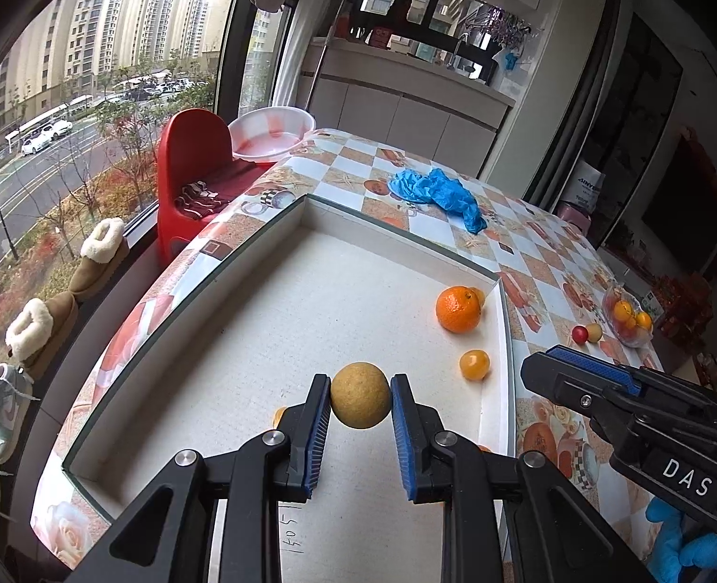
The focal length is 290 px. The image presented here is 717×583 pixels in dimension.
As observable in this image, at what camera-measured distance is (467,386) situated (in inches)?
7.83

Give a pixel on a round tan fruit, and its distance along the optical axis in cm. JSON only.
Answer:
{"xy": [361, 395], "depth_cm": 10.3}

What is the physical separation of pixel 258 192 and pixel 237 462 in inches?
12.16

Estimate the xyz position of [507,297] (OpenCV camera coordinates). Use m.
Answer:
(0.169, 0.005, 0.301)

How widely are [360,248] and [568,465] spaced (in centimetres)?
28.0

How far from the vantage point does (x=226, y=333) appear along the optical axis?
17.7cm

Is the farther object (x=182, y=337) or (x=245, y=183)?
(x=245, y=183)

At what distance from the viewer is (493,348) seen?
0.22 meters

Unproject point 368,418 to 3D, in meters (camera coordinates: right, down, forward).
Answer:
(0.004, 0.048, 0.103)

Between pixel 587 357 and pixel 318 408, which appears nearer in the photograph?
pixel 318 408

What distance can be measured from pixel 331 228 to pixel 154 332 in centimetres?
19.6

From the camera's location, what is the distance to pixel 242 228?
26.0 centimetres

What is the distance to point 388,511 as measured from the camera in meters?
0.12

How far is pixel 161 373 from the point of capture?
5.45 inches

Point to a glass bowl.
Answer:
(627, 316)

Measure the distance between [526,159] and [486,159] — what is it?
0.825 ft

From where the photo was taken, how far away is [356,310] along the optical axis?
0.22 m

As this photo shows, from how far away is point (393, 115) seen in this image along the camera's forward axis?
1.40 meters

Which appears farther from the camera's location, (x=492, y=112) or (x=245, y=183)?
(x=492, y=112)
